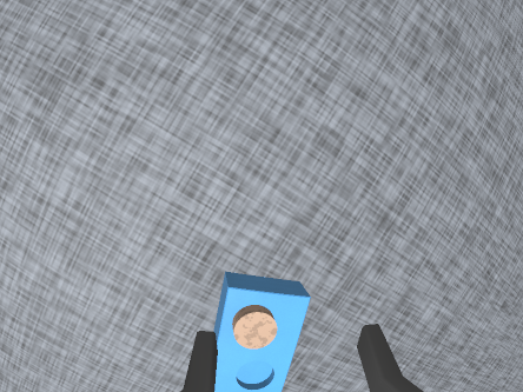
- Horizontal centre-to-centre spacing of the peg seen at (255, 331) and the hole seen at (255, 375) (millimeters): 34
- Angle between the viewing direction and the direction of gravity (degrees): 13
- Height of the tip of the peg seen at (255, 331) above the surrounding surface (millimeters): 8
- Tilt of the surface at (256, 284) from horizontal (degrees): 90
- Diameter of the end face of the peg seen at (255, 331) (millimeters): 21
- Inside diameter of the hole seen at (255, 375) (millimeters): 21
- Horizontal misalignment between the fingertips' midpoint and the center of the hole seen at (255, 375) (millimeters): 42
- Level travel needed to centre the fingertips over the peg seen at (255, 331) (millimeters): 13
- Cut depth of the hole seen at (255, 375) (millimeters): 5
